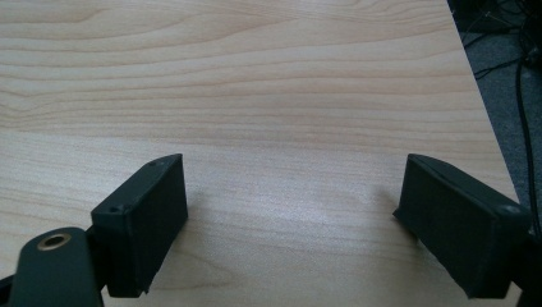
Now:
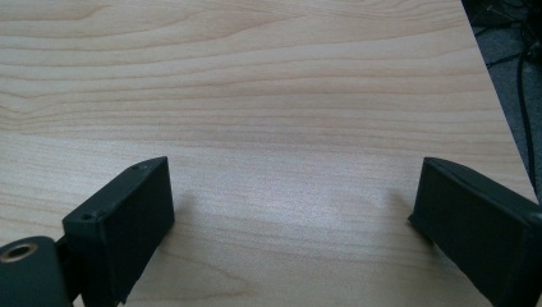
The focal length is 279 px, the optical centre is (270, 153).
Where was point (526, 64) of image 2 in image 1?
[524, 69]
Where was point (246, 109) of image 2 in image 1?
[236, 108]
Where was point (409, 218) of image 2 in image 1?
[394, 213]
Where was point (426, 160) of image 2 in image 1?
[409, 157]
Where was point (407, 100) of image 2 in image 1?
[393, 100]
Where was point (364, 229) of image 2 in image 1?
[349, 223]
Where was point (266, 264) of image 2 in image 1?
[252, 256]
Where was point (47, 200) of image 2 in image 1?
[43, 194]
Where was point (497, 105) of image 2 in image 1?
[481, 105]
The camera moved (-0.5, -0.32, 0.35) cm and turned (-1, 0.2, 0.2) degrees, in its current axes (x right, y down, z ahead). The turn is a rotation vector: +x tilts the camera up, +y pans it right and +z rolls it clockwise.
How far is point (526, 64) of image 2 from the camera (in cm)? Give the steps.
Match in image 1: (524, 69)
Lens distortion: small
Corrected for the turn = (524, 69) rotated by (1, -0.2, -0.2) degrees = (523, 63)
Parallax in x = 523 − 526 = -3 px, too small to triangulate
Depth by eye ≈ 109.8 cm
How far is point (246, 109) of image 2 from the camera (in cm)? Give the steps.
Match in image 1: (236, 108)
Lens distortion: small
Corrected for the turn = (236, 108) rotated by (1, -0.2, -0.2) degrees = (235, 103)
Parallax in x = 235 − 246 = -11 px
Pixels from centre = 235 − 270 = -35 px
Depth = (focal length × move right − pixels from centre × move ahead) / parallax = (279 × (-0.5) − (-35) × 0.35) / (-11) = (-139.5 − (-12.25)) / (-11) = -127.25 / (-11) = 11.6 cm
